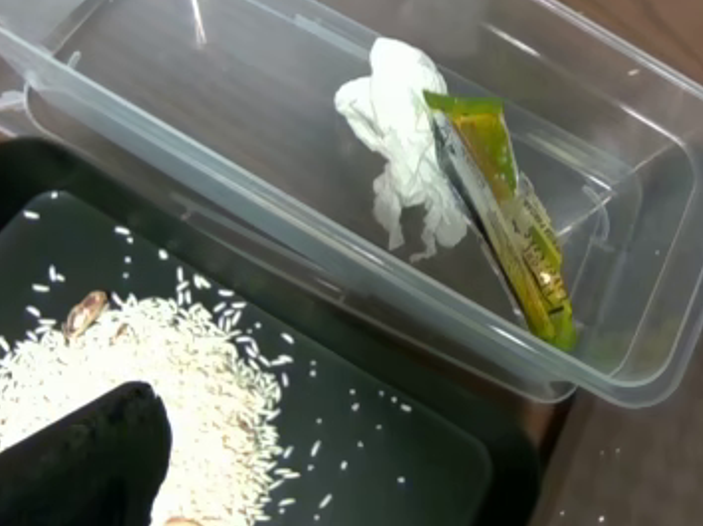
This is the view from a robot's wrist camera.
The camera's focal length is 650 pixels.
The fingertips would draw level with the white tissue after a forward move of 23cm.
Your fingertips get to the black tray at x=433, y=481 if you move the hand 1cm to the left, 18cm down and 13cm forward.
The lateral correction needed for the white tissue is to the left.
